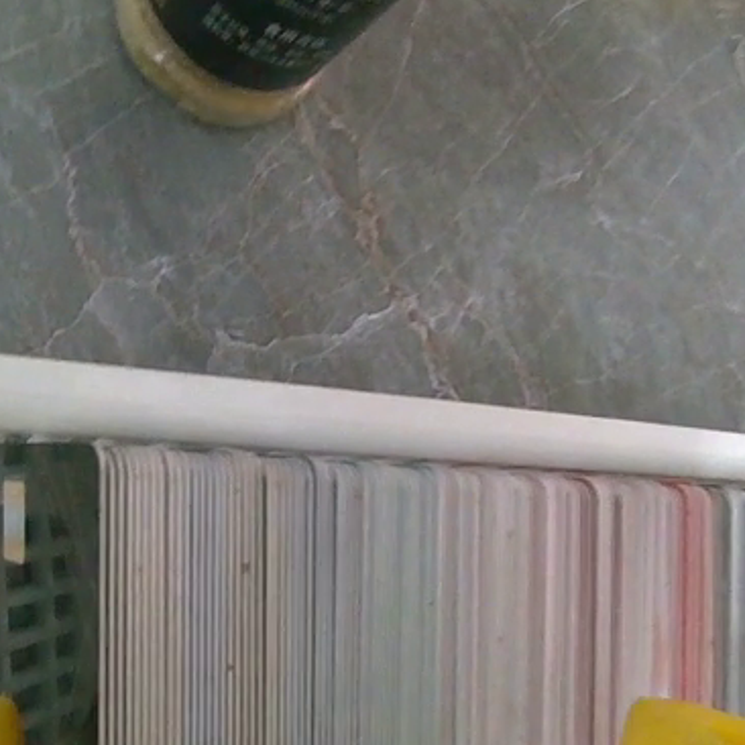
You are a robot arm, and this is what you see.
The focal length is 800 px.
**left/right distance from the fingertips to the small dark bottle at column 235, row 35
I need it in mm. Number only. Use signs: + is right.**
-14

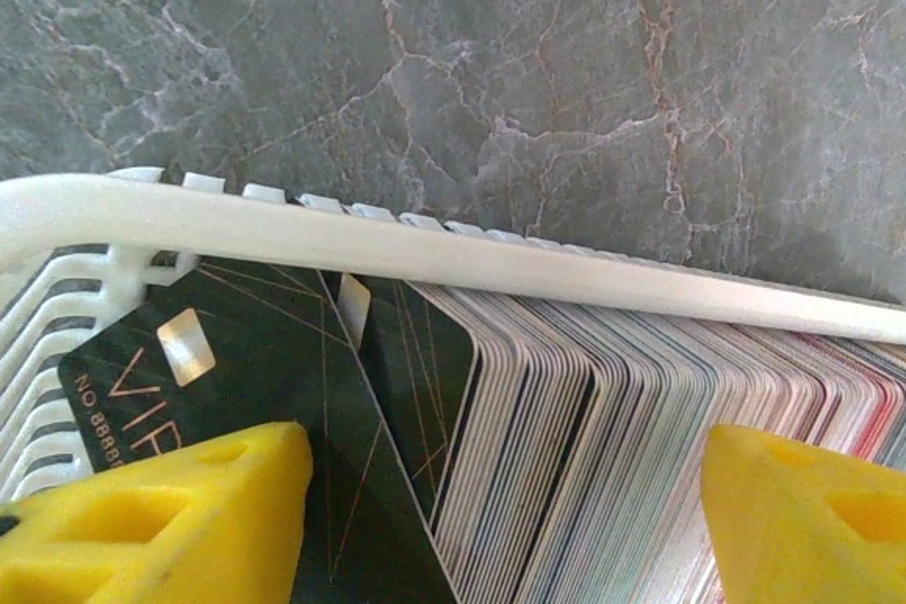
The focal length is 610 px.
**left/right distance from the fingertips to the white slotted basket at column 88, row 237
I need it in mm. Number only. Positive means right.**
-46

